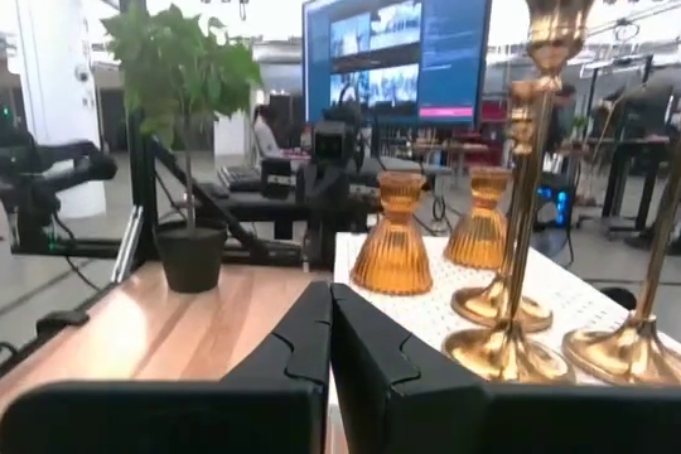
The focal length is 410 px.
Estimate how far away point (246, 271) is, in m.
0.74
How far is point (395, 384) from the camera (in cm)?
5.7
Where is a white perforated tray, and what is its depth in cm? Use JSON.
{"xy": [425, 315], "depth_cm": 28.3}
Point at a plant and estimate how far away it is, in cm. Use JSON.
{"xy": [191, 75], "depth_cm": 54.2}
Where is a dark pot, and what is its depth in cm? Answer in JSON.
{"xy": [191, 251], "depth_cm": 61.9}
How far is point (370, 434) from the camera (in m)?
0.07
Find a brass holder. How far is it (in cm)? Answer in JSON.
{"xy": [624, 357], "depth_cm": 20.7}
